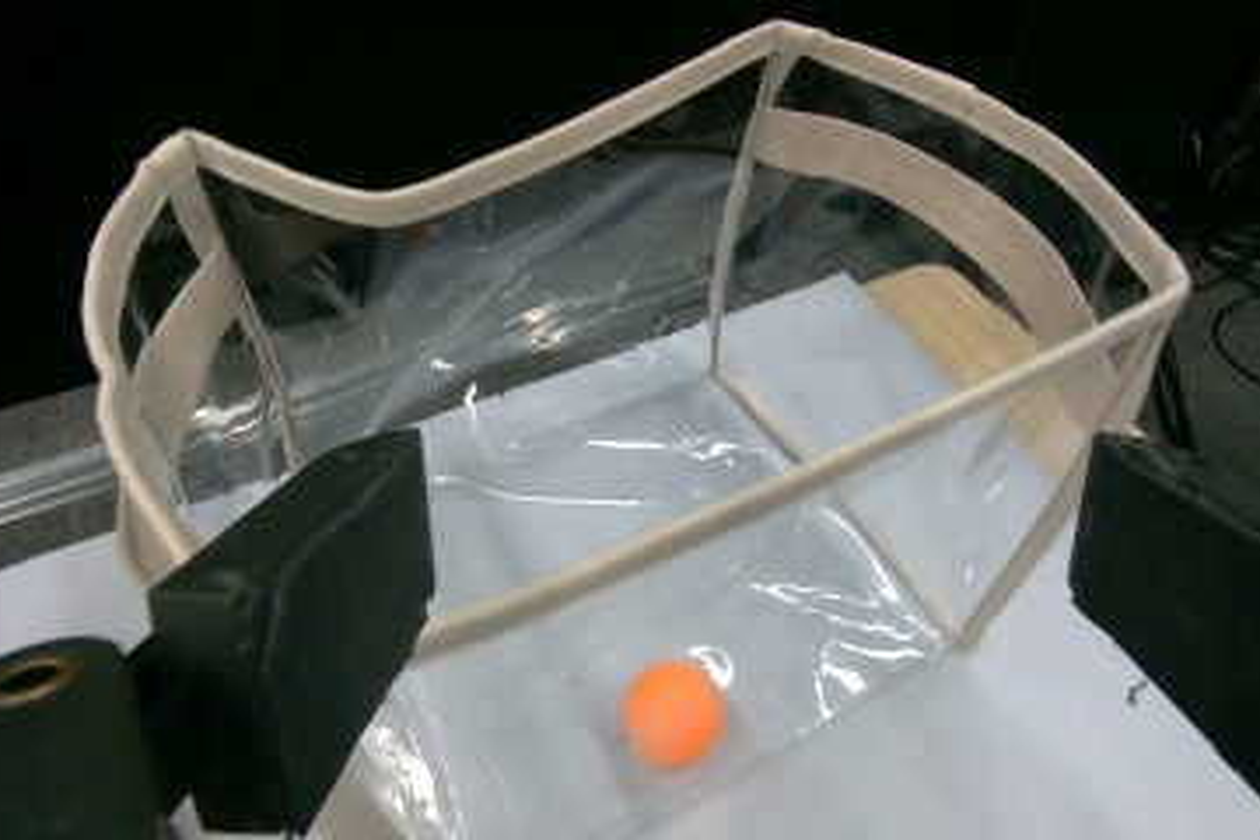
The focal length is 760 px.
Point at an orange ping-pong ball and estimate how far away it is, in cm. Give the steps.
Position in the image: (673, 708)
Edge pixels: (636, 676), (710, 750)
Span in the image = √((710 - 636)² + (750 - 676)²) = 105 px
Real span ≈ 4.2 cm
Distance from the camera = focal length × real span / span in the image = 760 × 4.2 / 105 = 30.4 cm
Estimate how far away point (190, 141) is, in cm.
21.4
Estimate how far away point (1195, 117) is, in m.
1.415
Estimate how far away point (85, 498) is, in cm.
117.2
